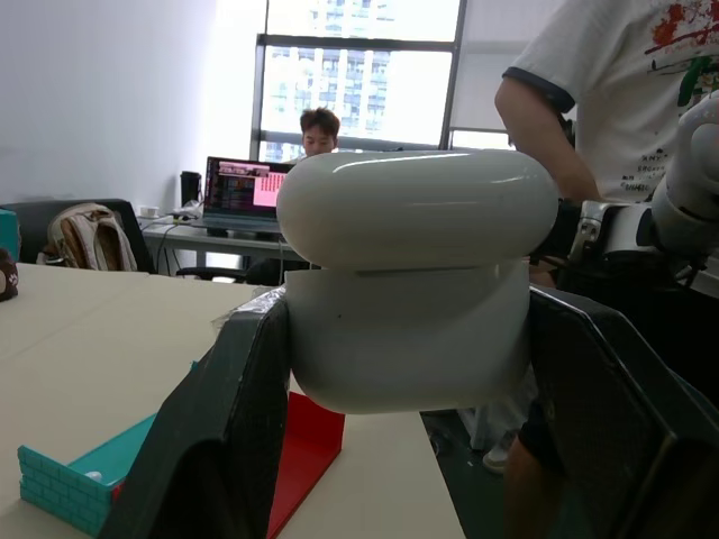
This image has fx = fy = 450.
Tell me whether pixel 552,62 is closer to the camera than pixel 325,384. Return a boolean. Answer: False
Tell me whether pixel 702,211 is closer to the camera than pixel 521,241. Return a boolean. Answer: False
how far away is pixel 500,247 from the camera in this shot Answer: Pixel 500,247 sits 8 centimeters from the camera.
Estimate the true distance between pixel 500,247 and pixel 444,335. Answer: The real-world distance between pixel 500,247 and pixel 444,335 is approximately 2 centimeters.
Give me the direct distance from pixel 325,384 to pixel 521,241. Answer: Going straight from pixel 325,384 to pixel 521,241 covers 5 centimeters.
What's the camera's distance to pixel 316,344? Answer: Pixel 316,344 appears at a camera distance of 9 centimeters.
